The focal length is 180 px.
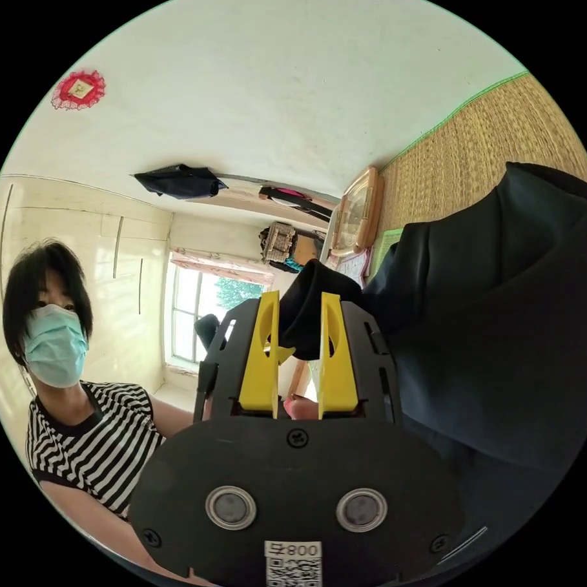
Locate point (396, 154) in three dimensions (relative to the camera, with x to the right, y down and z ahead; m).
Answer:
(0.451, -0.624, 0.584)

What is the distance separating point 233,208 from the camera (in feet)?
8.410

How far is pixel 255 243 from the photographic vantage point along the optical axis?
3.944 m

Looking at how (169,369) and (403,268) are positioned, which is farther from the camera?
(169,369)

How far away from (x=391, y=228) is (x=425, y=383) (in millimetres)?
582

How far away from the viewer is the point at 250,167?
111.6 cm

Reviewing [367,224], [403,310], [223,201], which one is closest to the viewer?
[403,310]

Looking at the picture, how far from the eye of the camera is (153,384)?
4.085 metres

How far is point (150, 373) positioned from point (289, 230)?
5356 mm

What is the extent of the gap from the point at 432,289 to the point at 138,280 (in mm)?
4817

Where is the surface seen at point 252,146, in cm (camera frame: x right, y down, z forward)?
(-23.8, -83.8, 83.0)

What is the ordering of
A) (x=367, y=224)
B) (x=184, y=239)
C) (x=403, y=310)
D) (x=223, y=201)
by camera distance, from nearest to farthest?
(x=403, y=310), (x=367, y=224), (x=223, y=201), (x=184, y=239)

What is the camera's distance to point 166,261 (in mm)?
4068

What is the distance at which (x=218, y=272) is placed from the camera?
4.020 metres

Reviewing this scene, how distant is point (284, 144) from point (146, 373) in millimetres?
5863

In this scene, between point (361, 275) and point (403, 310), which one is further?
point (361, 275)

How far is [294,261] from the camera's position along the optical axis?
3.215 metres

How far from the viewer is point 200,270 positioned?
13.147ft

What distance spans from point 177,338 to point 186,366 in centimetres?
90.3

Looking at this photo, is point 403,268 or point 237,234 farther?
point 237,234

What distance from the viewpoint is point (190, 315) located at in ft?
15.322

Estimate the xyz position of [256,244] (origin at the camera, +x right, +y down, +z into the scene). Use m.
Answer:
(-0.846, -1.103, 3.951)

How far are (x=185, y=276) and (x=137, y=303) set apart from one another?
4.857 ft
